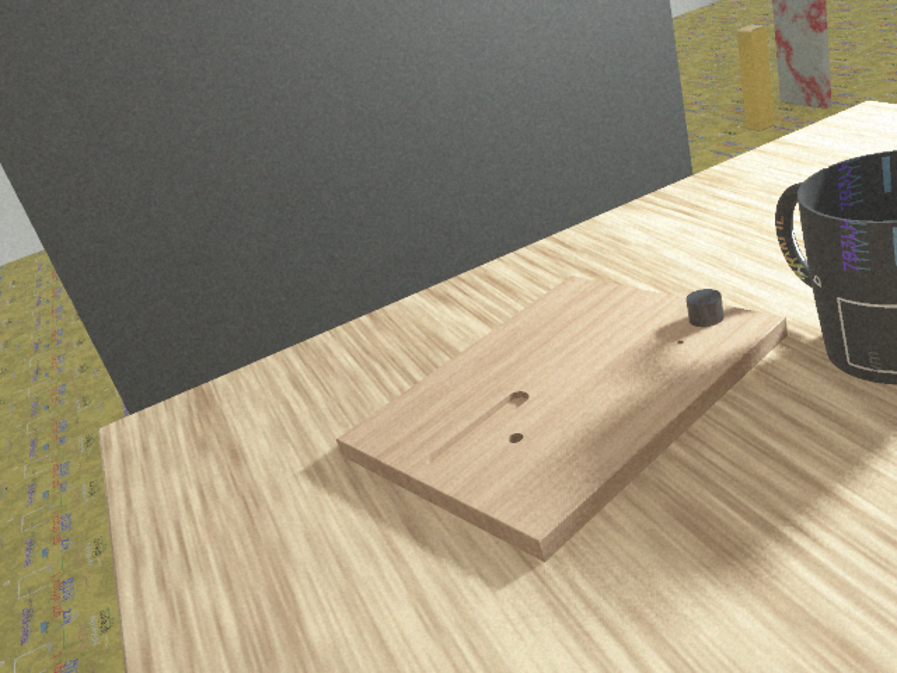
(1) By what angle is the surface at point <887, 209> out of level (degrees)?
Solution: 85
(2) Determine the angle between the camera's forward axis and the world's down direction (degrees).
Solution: 63
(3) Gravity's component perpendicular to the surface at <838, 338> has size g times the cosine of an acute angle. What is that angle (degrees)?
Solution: 83
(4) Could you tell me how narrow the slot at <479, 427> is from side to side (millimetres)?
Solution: 14
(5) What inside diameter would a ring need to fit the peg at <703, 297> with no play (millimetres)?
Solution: 20
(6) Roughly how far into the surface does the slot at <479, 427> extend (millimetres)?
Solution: 4
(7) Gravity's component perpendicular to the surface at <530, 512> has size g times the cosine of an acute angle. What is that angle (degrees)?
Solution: 0
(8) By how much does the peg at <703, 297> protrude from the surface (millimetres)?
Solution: 15
